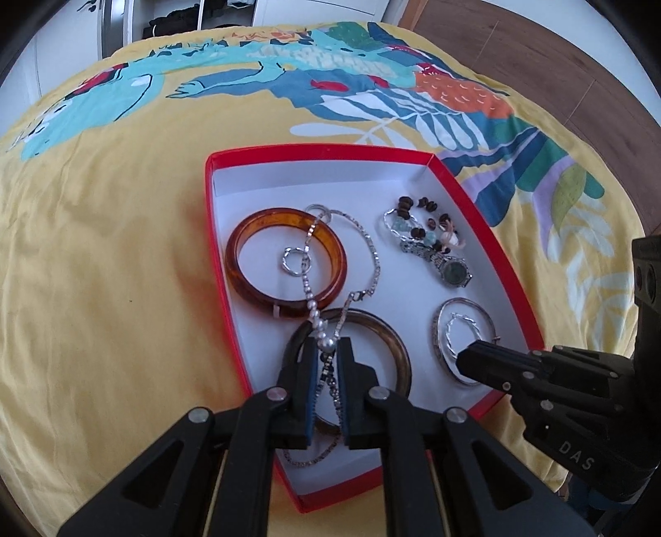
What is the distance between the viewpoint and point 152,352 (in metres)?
0.112

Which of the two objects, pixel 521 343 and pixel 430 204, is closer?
pixel 521 343

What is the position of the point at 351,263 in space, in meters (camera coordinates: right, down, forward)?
(0.017, -0.010, 0.170)

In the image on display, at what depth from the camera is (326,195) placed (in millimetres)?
194

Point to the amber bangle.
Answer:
[232, 264]

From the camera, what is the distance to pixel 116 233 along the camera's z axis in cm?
13.9

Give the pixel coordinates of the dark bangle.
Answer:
[397, 351]

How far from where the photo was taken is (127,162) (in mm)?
172

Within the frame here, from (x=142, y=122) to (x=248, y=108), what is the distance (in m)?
0.137

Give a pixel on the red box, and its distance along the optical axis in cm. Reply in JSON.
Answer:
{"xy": [314, 149], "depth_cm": 17.1}

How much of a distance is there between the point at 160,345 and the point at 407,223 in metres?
0.200

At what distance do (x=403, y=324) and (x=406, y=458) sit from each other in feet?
0.371

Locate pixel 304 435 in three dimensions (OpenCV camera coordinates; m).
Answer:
(-0.007, 0.047, 0.065)

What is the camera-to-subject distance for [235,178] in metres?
0.163

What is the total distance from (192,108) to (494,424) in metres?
0.431

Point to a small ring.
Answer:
(293, 260)

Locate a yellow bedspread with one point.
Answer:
(103,248)

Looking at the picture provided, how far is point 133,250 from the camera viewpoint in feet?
0.449

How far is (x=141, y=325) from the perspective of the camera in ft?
0.383

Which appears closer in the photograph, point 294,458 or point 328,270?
point 294,458

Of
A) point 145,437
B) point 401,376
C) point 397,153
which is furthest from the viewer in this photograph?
point 397,153

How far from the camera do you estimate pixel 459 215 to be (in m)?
0.204
